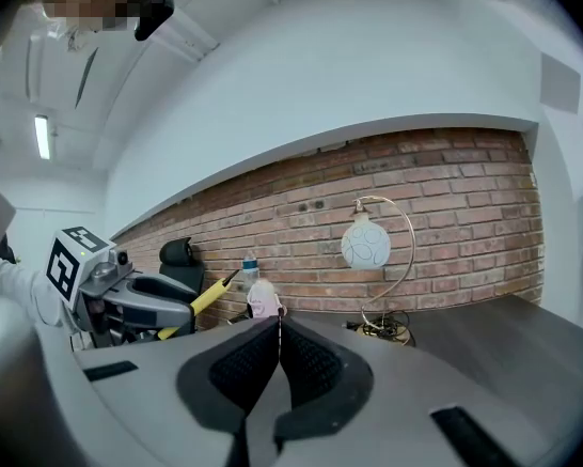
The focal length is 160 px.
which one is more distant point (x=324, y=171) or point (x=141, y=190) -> Point (x=141, y=190)
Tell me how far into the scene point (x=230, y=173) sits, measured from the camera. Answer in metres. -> 0.724 meters
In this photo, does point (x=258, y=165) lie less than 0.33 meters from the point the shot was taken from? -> No
